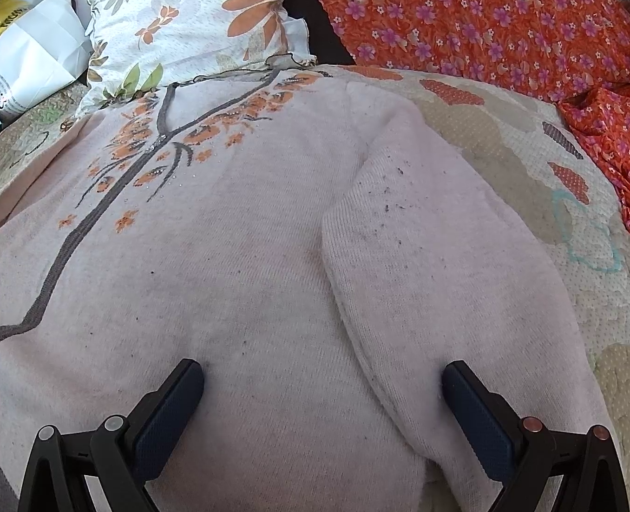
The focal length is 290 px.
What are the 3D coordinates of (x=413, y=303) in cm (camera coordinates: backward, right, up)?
(-11.5, 4.2, -2.0)

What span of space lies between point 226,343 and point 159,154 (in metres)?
0.190

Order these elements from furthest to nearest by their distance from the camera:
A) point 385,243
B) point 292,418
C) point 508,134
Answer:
point 508,134 > point 385,243 > point 292,418

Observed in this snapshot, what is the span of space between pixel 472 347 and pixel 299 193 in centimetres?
12.1

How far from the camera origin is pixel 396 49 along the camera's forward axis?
1.255 ft

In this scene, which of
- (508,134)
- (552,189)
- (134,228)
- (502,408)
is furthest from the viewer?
(508,134)

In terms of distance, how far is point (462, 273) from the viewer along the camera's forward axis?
0.131m

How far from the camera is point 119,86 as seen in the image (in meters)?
0.338

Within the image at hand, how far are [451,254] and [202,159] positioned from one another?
0.180 m

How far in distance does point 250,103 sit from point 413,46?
0.332 m

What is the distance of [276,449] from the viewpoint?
0.083 metres

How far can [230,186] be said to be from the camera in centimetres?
16.8

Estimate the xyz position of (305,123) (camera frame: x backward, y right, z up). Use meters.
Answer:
(-0.213, -0.008, 0.107)

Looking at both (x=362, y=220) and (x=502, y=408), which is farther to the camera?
(x=362, y=220)

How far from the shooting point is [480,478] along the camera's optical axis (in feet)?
0.225

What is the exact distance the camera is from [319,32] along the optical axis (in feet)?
1.227

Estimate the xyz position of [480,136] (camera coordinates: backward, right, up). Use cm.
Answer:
(-23.1, 16.1, 12.1)

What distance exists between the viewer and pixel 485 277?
0.428 feet

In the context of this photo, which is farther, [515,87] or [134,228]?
[515,87]

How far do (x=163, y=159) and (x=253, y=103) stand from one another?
10.8 cm

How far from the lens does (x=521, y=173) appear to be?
200mm

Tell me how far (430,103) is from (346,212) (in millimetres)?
232
